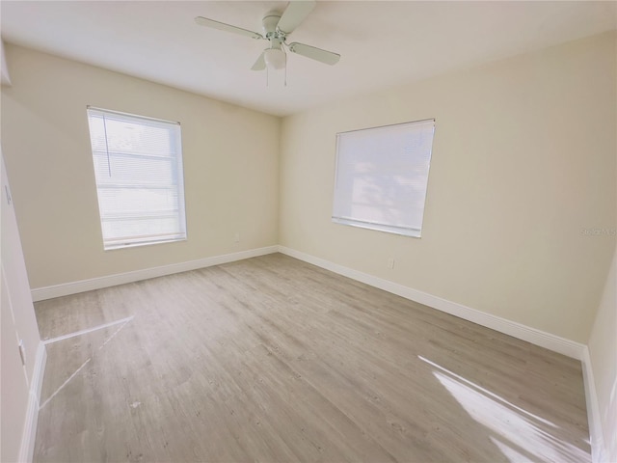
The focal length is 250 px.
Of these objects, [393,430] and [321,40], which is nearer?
[393,430]

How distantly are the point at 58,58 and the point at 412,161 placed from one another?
3.81 metres

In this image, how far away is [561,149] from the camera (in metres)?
1.98

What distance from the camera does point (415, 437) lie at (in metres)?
1.35

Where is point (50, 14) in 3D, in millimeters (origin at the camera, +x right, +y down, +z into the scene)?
(-1869, -1568, 1808)

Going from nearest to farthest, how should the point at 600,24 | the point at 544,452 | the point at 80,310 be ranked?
the point at 544,452 < the point at 600,24 < the point at 80,310

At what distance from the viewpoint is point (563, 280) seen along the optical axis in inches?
80.9

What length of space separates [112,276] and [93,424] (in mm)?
2171

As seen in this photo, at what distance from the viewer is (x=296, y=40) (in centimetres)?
204

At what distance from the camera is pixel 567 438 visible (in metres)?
1.38

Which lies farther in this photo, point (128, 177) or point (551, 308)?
point (128, 177)

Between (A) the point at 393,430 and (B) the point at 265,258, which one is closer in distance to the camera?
(A) the point at 393,430

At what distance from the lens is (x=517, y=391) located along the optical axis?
1697 mm

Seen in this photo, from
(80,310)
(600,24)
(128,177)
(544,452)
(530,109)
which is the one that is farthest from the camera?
(128,177)

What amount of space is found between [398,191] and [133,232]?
3.40 m

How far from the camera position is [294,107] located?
3.82 m

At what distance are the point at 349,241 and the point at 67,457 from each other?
3.12 metres

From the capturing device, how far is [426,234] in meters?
2.82

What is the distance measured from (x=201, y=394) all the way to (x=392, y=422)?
1.17m

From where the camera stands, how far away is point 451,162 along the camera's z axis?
2566mm

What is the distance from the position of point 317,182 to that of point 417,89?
5.89 ft

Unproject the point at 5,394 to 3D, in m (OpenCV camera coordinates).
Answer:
(-1.25, 0.67, 1.03)

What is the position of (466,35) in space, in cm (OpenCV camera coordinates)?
(118, -146, 186)
